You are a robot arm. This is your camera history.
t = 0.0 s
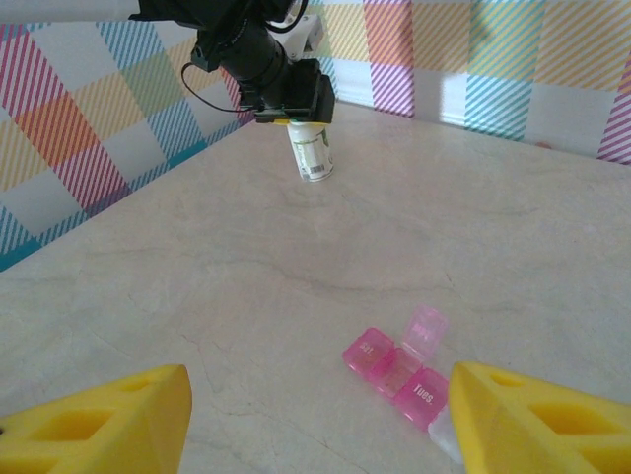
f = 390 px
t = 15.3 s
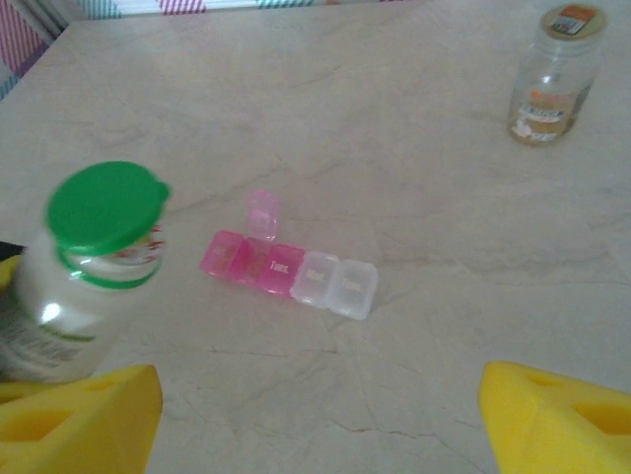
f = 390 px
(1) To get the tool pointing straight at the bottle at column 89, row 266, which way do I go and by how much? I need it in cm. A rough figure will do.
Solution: 8cm left, then 0cm up.
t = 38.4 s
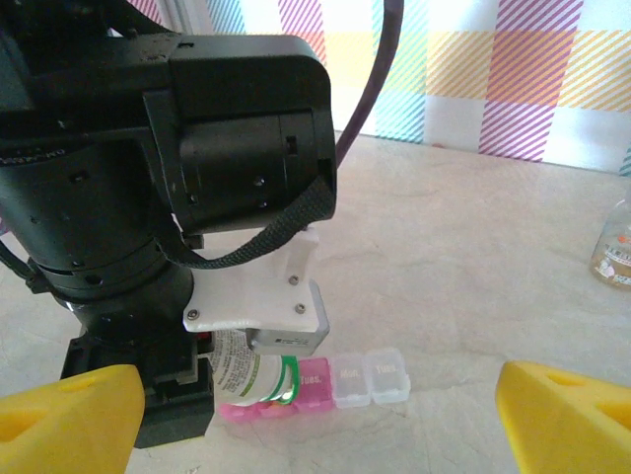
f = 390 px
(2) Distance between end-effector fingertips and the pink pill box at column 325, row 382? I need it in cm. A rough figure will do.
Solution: 22cm.
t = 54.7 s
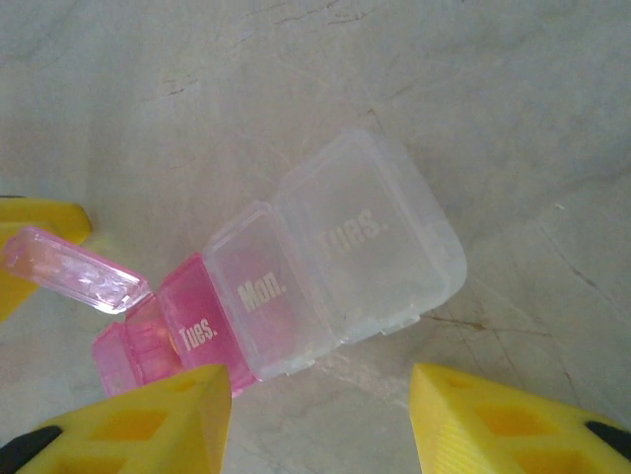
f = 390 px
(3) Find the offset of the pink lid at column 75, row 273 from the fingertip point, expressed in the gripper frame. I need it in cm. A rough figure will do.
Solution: 8cm left, then 0cm up, then 5cm forward.
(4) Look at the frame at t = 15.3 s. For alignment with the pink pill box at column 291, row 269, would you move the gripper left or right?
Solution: Left.
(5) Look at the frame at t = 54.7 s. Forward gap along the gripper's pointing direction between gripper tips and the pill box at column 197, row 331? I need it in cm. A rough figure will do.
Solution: 2cm.
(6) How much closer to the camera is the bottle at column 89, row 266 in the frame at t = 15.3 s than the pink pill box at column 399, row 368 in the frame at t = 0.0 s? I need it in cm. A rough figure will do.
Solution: 17cm.
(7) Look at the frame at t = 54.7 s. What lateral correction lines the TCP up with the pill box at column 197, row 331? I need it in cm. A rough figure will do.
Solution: 3cm left.
